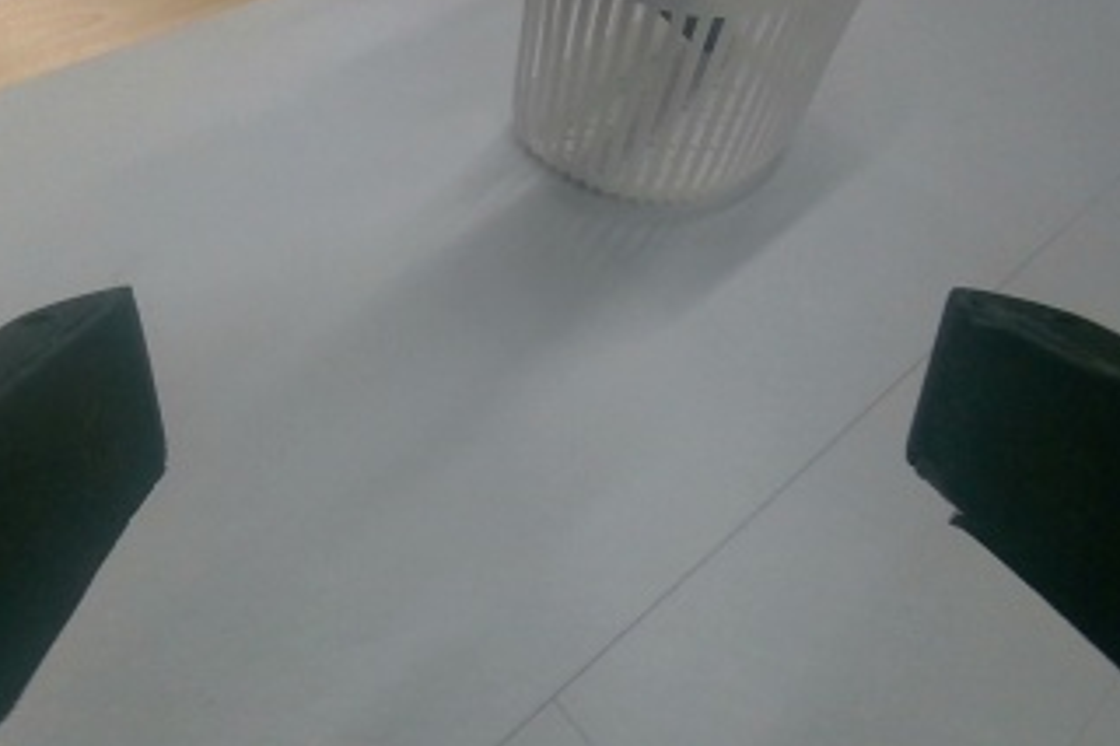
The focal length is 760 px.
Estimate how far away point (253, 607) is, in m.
0.193
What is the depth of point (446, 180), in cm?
28.5
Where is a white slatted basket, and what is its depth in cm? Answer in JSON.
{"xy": [673, 57], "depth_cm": 22.6}
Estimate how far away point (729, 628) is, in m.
0.200
